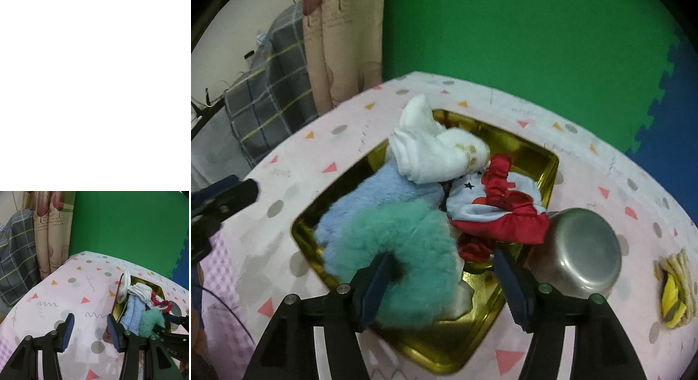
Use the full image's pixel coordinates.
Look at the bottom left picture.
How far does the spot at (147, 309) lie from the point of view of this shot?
211 mm.
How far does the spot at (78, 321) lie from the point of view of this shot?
211 mm.
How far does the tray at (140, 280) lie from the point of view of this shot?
309 mm.
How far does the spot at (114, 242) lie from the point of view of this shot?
511 mm.
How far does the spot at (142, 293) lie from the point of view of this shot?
201 mm.
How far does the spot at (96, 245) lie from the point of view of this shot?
570 mm.
